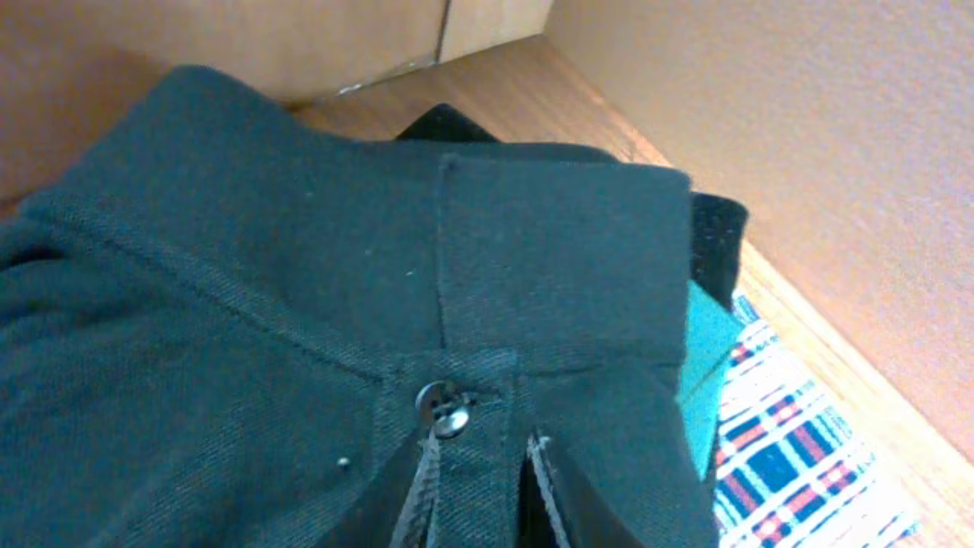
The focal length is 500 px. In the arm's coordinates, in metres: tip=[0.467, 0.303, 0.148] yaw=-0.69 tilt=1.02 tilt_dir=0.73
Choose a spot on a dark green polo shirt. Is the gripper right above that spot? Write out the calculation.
Dark green polo shirt: at (274, 289)
Where the gripper would land: (445, 482)
Gap right in the picture ≈ -0.058 m
Gap up in the picture ≈ 0.060 m
Picture right, in the arm's axes = (cos(yaw), sin(yaw)) = (cos(-0.69), sin(-0.69)) = (0.771, -0.637)
Picture up, in the arm's axes = (-sin(yaw), cos(yaw)) = (0.637, 0.771)
Move = gap right * picture right + gap up * picture up = -0.058 * (0.771, -0.637) + 0.060 * (0.637, 0.771) = (-0.006, 0.083) m
New position = tip + move = (0.467, 0.303) + (-0.006, 0.083) = (0.461, 0.386) m
Length of the move = sqrt((-0.006)^2 + 0.083^2) = 0.083 m
Lined up (within 0.02 m)? 0.083 >= 0.02, so no
